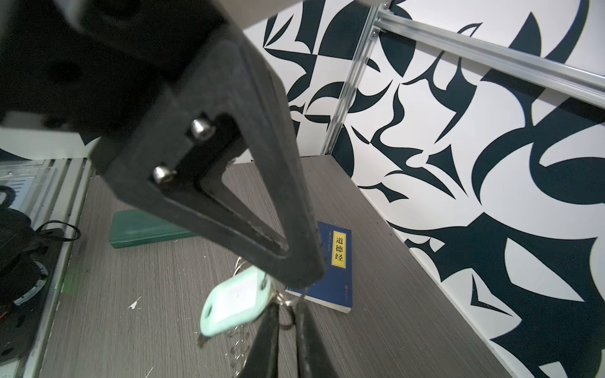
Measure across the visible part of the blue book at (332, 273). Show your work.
Real size ≈ 18.2 cm
Opposite edges: (327, 306), (340, 227)
Size in the image = √((340 - 327)² + (306 - 227)²) = 80 px
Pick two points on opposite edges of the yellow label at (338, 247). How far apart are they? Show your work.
Real size ≈ 8.3 cm
Opposite edges: (338, 231), (338, 266)
Size in the image = 266 - 231 = 35 px
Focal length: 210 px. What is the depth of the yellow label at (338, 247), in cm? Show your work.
Distance = focal length × real size / size in the image = 210 × 8.3 / 35 = 49.8 cm
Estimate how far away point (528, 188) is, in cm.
38.0
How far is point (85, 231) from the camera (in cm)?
41.3
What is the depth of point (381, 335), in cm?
39.6
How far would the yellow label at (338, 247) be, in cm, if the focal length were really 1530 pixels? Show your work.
Distance = focal length × real size / size in the image = 1530 × 8.3 / 35 = 362.8 cm
